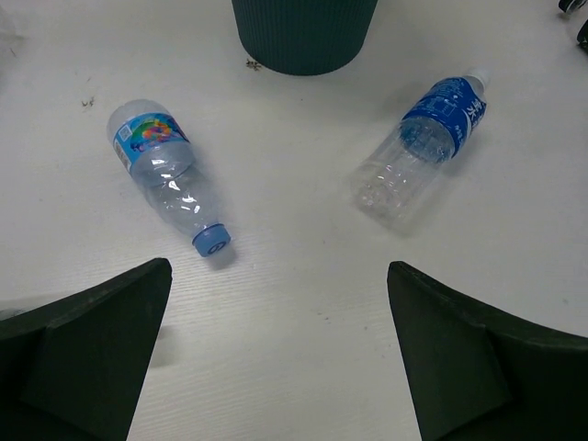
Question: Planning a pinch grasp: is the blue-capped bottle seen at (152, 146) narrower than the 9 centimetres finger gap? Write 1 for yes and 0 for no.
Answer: 1

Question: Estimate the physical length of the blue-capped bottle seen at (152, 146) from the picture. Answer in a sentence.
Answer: It comes to about 16 centimetres.

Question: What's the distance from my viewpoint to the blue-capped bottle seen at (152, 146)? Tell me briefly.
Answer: Estimated at 32 centimetres.

